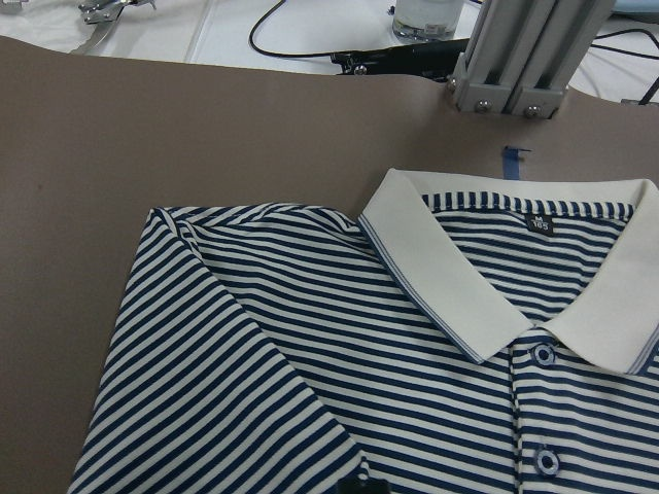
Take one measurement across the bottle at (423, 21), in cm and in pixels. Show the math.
Actual size ≈ 6.9 cm
Opposite edges: (393, 21), (457, 21)
Size in pixels = 457 − 393 = 64 px
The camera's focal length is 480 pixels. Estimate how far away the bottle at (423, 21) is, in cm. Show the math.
Depth = focal length × actual size ÷ size in pixels = 480 × 6.9 ÷ 64 = 51.8 cm
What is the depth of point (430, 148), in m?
0.30
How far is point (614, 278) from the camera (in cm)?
25.3
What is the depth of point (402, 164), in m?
0.30
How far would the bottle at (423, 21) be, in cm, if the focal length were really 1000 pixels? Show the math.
Depth = focal length × actual size ÷ size in pixels = 1000 × 6.9 ÷ 64 = 107.8 cm
